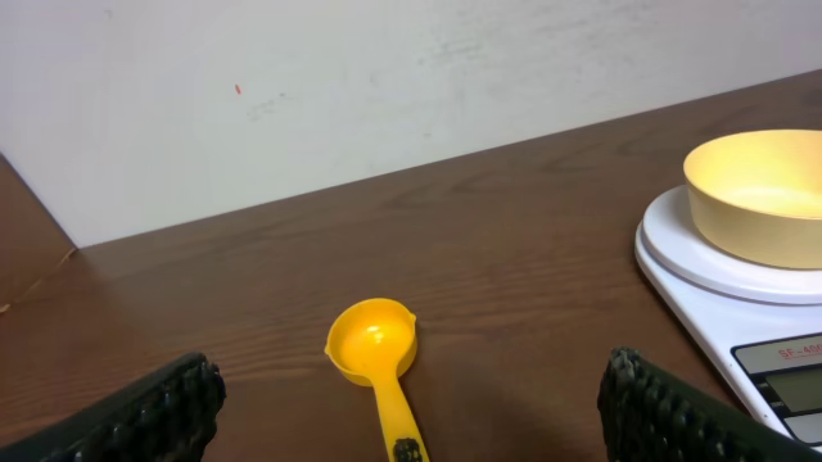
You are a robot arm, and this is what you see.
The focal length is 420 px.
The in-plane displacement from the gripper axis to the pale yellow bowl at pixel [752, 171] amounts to 25.0 centimeters to the right and 2.3 centimeters down.
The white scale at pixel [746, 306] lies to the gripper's right.
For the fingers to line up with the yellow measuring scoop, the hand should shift 3.2 centimeters to the left.
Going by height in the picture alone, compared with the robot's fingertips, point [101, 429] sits lower.
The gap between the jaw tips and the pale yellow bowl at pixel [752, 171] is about 33.7 centimeters.
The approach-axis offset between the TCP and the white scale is 13.6 centimeters.
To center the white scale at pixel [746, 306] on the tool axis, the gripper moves 20.3 centimeters to the right and 8.0 centimeters down.
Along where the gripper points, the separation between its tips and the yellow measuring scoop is 18.5 centimeters.
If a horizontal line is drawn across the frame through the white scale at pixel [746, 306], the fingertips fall below it.
